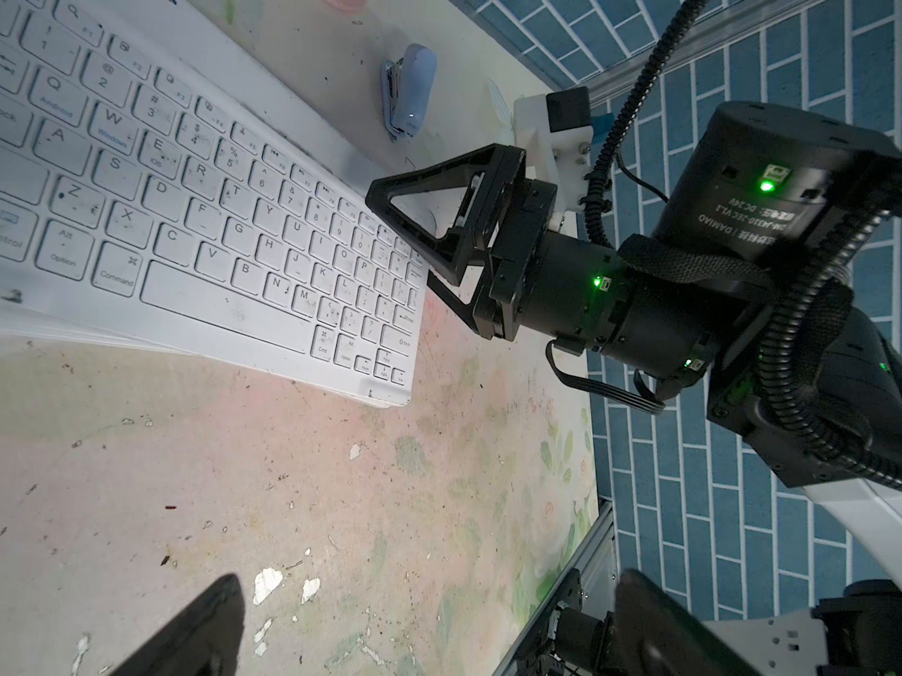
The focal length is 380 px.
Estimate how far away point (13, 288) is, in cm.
15.2
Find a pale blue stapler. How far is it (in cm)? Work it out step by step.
Position in the image: (409, 88)
Edge pixels: (380, 87), (429, 98)
Apparent size = √((429 − 380)² + (98 − 87)²) = 50 px
Actual size ≈ 4.4 cm
Distance = focal length × actual size / apparent size = 380 × 4.4 / 50 = 33.4 cm
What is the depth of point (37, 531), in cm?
16.7
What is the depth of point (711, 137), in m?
0.148
